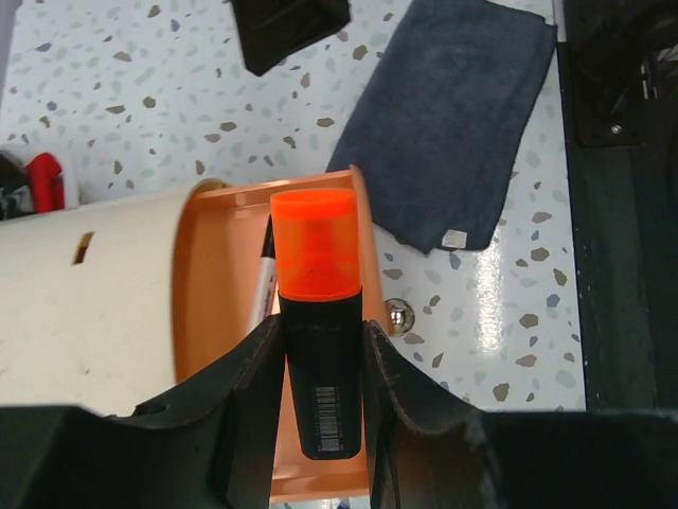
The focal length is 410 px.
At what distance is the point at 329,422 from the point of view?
150mm

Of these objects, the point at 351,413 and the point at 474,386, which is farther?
the point at 474,386

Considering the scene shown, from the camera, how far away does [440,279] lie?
0.44m

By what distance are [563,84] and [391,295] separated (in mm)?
307

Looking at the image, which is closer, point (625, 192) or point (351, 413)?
point (351, 413)

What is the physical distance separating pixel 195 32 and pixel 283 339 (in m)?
0.54

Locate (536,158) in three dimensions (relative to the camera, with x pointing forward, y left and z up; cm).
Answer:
(45.1, -21.0, 10.9)

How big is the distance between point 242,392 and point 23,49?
0.69m

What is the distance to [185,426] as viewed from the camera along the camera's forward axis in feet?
0.18

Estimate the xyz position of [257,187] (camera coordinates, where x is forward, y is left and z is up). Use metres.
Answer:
(0.262, 0.056, 0.045)

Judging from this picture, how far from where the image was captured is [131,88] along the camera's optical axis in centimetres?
52.2

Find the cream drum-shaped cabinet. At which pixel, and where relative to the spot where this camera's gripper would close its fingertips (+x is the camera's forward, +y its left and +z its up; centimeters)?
[85, 297], offset (6.5, 12.8, 0.4)

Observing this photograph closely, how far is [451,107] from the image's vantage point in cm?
46.2

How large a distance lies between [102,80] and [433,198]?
1.476 ft

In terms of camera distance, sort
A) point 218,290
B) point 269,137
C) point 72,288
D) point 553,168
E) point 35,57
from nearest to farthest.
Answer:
point 72,288, point 218,290, point 553,168, point 269,137, point 35,57

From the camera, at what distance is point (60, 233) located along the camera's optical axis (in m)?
0.24

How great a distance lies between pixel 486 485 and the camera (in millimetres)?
30

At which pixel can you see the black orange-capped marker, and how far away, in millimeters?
(316, 318), 130 millimeters

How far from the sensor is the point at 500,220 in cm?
44.4
